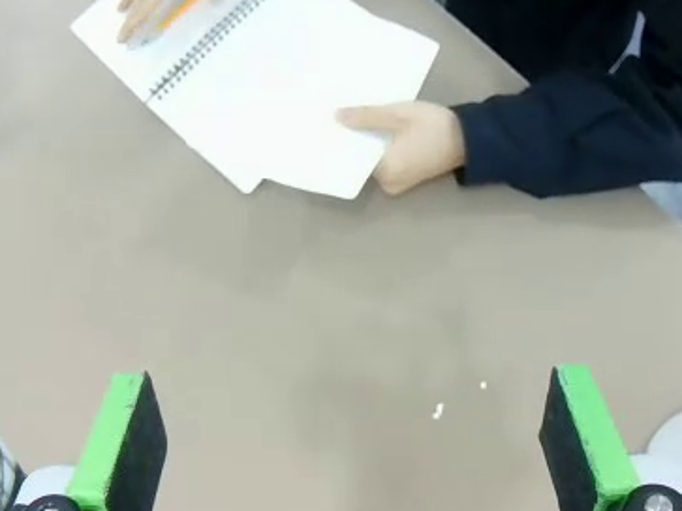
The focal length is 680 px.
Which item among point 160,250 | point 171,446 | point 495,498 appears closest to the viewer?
point 495,498

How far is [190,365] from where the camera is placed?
58.4 cm

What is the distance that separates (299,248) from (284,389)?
0.400 ft

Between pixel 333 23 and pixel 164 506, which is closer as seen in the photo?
pixel 164 506

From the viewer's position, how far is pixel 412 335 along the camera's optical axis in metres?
0.570

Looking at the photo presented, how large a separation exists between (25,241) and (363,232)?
1.090 ft

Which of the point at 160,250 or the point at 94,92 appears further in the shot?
the point at 94,92

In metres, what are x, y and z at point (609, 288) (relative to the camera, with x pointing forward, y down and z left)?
(0.560, 0.030, -0.232)

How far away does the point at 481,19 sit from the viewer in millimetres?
706

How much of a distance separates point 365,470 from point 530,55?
468 millimetres

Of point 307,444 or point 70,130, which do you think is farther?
point 70,130

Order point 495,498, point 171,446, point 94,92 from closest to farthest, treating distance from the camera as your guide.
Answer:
1. point 495,498
2. point 171,446
3. point 94,92

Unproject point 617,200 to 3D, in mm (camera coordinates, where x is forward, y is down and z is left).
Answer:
(576, -49, -246)

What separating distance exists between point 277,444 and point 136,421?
18.03 inches

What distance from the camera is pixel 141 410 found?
128 millimetres

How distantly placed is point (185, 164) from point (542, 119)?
12.71 inches

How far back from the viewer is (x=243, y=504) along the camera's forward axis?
0.555m

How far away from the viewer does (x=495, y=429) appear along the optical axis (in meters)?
0.547

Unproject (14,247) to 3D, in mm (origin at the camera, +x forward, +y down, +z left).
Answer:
(625, -6, 324)

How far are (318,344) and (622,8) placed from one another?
43.8cm

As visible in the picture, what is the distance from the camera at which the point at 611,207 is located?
575 mm

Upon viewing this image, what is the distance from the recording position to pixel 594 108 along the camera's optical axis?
0.524m

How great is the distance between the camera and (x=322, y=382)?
0.570 m
